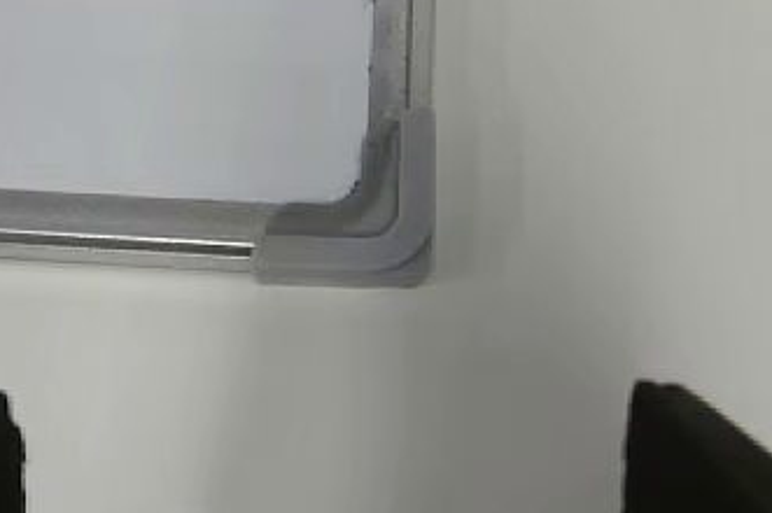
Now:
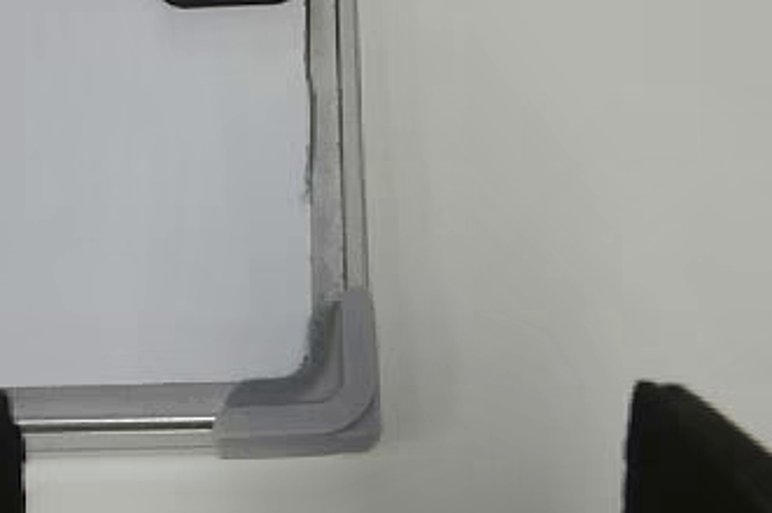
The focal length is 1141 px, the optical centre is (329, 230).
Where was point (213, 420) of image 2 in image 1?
[251, 247]
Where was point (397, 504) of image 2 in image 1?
[444, 349]
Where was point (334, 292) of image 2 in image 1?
[393, 110]
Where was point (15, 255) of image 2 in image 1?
[37, 38]
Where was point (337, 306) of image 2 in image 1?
[395, 127]
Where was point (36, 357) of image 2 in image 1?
[59, 158]
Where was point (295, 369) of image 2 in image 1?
[343, 194]
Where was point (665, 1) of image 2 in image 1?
out of view
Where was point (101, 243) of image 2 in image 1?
[134, 31]
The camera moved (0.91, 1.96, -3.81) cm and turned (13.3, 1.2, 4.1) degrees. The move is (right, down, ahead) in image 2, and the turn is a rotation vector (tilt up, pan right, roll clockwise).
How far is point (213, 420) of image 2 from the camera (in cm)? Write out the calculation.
In image 1: (251, 247)
Lens distortion: small
Without the rotation = (251, 247) rotated by (-13.3, -1.2, -4.1) degrees = (235, 524)
Shift in y = 524 − 420 = 104 px
Pixels from centre = 524 − 230 = 294 px
Depth = (focal length × move down − pixels from centre × move ahead) / shift = (1141 × 1.96 − 294 × (-3.81)) / 104 = (2236.36 − (-1120.14)) / 104 = 3356.5 / 104 = 32.3 cm
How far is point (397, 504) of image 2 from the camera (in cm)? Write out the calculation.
In image 1: (444, 349)
Lens distortion: small
Without the rotation = (444, 349) rotated by (-13.3, -1.2, -4.1) degrees = (444, 619)
Shift in y = 619 − 504 = 115 px
Pixels from centre = 619 − 230 = 389 px
Depth = (focal length × move down − pixels from centre × move ahead) / shift = (1141 × 1.96 − 389 × (-3.81)) / 115 = (2236.36 − (-1482.09)) / 115 = 3718.45 / 115 = 32.3 cm
